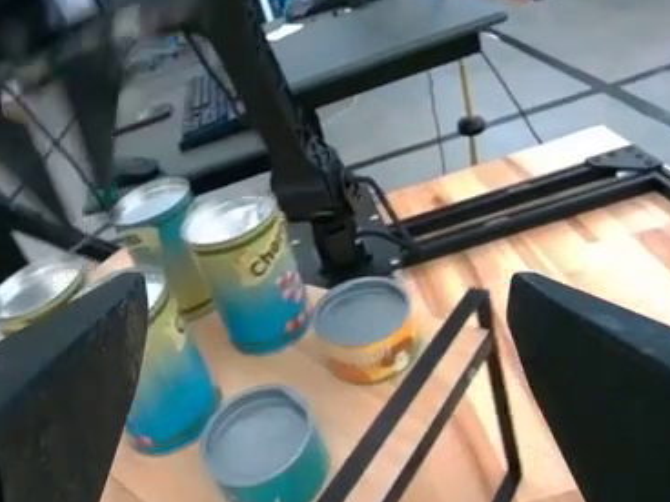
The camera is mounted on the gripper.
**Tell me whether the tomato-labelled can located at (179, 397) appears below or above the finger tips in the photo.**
In the photo, the tomato-labelled can located at (179, 397) is below the finger tips.

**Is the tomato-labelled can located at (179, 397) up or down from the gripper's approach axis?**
Move the gripper down.

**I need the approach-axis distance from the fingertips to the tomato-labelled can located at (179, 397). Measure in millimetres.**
Something like 194 millimetres.

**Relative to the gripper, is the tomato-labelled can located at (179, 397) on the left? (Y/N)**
Y

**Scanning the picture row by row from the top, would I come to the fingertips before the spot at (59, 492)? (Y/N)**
Y.

